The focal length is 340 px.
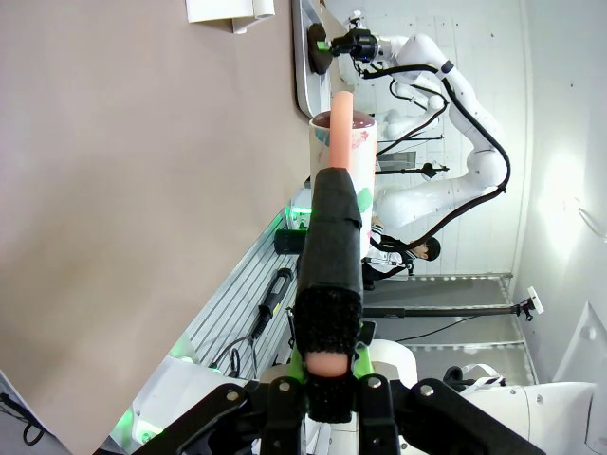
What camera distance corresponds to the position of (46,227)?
197mm

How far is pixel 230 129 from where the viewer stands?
471 mm

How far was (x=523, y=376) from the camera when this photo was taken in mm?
2884

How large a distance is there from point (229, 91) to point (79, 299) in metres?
0.355

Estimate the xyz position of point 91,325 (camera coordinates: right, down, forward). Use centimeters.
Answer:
(-17.1, 7.5, 23.4)

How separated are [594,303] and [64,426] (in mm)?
3081

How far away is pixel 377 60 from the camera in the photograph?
3.023 ft

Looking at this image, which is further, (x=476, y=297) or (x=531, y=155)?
(x=476, y=297)

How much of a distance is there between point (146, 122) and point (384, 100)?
12.609 ft

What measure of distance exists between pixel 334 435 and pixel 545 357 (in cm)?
358.4

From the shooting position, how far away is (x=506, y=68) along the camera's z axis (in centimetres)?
315.9

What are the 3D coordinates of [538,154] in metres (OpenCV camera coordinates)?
(2.640, -0.875, 3.179)

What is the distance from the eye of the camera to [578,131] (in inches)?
86.92

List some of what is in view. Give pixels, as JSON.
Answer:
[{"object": "black-wrapped pink handle", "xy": [334, 257]}]

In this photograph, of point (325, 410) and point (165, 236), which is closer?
point (325, 410)

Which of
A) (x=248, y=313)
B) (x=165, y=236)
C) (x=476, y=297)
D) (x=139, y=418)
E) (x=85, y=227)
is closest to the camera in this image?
(x=85, y=227)

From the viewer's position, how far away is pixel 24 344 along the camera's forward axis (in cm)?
16.9

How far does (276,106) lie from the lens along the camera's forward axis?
64.4cm
